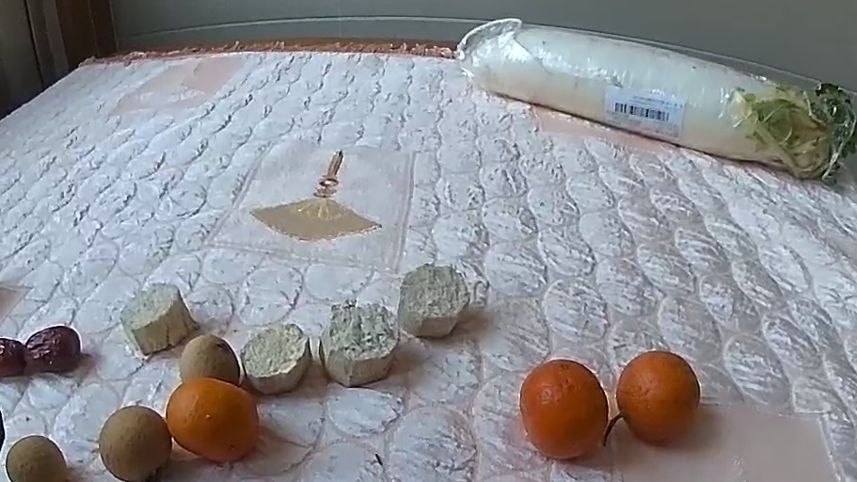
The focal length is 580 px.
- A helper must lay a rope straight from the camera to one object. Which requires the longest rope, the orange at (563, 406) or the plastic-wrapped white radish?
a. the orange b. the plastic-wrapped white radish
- b
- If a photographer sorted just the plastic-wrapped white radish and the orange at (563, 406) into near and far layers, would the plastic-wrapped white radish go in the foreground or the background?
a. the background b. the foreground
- a
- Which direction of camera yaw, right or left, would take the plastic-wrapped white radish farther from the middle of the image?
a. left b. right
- a
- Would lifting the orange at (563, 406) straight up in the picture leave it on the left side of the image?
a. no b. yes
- a
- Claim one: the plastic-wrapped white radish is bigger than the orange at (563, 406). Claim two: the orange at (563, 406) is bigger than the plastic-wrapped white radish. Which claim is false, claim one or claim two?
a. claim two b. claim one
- a
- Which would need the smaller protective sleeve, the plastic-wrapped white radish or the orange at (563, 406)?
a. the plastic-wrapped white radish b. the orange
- b
